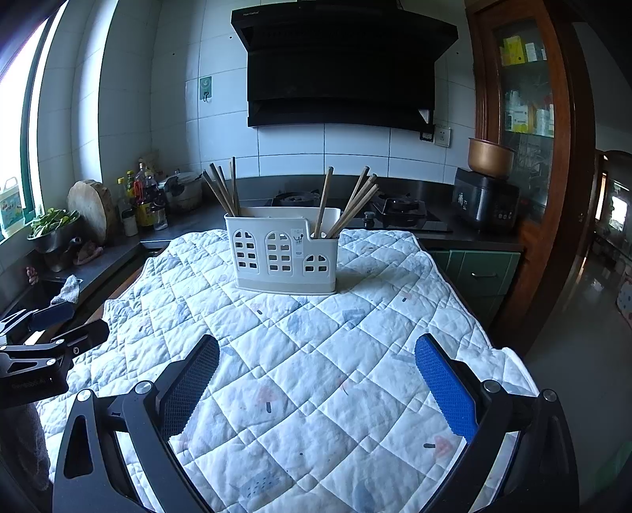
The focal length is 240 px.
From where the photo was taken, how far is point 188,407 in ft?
0.23

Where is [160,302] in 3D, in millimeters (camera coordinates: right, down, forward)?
(-303, 66, 407)

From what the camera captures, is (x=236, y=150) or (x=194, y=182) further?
(x=236, y=150)

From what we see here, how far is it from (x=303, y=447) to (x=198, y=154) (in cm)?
134.1

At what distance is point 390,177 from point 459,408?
1.25m

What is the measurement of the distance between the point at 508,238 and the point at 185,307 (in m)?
1.13

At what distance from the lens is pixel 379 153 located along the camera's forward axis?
1093mm

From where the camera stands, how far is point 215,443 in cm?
19.1

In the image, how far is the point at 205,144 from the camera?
1065 mm

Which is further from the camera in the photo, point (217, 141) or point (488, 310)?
point (217, 141)

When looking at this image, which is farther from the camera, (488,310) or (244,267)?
(488,310)

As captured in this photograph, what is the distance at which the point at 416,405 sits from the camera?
235 millimetres

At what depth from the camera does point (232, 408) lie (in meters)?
0.23

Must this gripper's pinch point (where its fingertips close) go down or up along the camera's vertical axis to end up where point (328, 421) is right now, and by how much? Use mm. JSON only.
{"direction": "down", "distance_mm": 129}

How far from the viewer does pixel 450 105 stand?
0.93 m

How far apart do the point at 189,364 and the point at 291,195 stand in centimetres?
102.4

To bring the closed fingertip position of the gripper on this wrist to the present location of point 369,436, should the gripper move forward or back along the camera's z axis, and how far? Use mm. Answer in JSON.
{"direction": "forward", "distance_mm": 78}

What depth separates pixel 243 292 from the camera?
17.32 inches

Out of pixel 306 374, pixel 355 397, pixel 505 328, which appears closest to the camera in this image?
pixel 355 397

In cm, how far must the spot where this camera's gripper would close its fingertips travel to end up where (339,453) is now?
16.2

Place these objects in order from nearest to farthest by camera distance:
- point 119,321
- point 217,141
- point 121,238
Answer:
point 119,321, point 121,238, point 217,141

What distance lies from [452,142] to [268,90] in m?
0.97

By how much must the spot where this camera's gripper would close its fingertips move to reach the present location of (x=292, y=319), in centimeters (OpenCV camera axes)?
(-3.5, 4.4, 24.8)

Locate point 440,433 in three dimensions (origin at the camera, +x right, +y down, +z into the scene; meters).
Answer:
(0.138, 0.181, 0.194)

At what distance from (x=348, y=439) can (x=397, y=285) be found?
320 mm

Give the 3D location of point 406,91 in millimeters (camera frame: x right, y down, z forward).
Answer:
(427, -828, 852)

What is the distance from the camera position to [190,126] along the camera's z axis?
3.313 feet
